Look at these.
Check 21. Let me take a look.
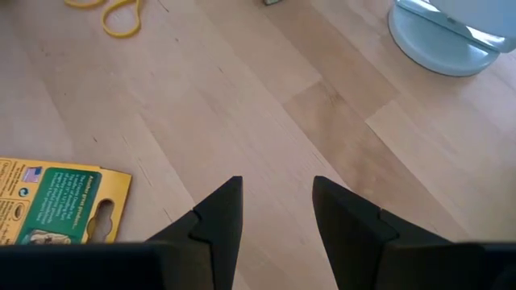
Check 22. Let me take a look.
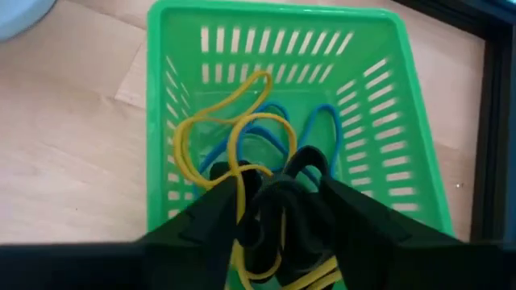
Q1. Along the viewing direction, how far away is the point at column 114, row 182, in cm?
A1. Close to 13.8 cm.

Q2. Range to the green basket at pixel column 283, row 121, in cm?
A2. Its depth is about 13.9 cm.

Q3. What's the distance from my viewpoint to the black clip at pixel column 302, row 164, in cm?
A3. It's 13.0 cm away.

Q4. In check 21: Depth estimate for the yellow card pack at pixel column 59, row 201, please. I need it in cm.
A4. Roughly 15.5 cm from the viewpoint.

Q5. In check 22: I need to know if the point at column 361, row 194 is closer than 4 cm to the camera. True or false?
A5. False.

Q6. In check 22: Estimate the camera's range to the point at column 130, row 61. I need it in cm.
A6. That's 15.4 cm.

